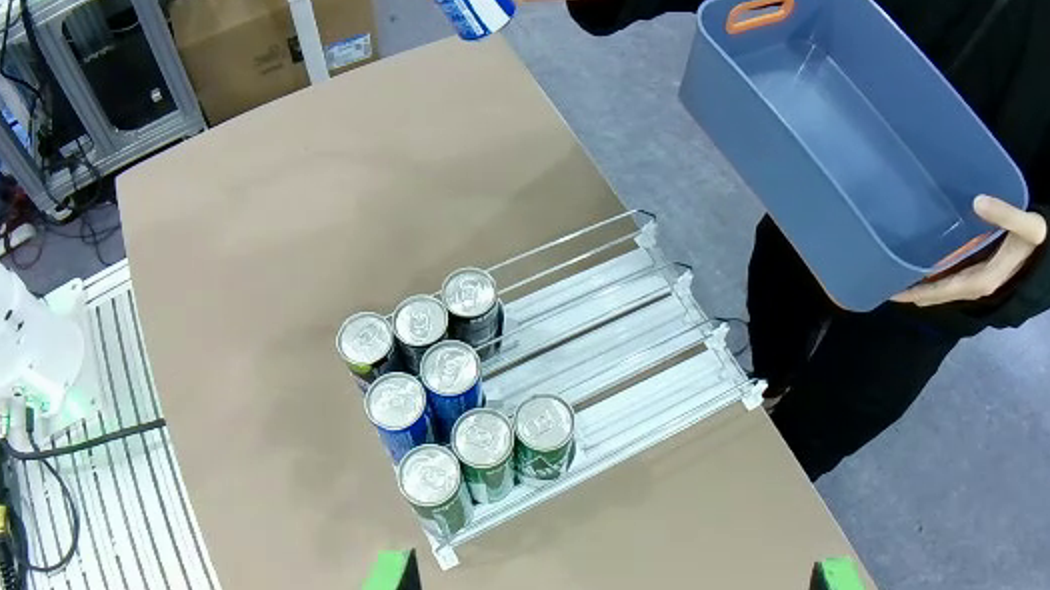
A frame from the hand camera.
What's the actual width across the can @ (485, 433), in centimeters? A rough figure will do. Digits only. 4
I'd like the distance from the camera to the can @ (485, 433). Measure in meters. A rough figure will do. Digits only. 0.58
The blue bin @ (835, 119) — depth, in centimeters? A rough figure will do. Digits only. 64
